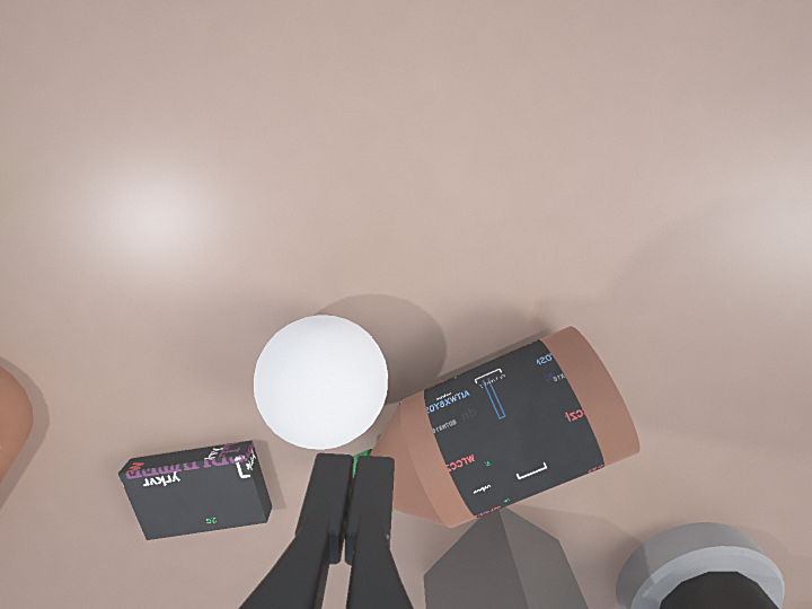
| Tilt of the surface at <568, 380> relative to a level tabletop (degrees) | 49 |
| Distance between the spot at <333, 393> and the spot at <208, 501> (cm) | 12 |
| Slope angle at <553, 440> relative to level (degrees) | 15 |
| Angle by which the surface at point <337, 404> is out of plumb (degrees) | 67 |
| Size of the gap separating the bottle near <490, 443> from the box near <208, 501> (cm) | 5 |
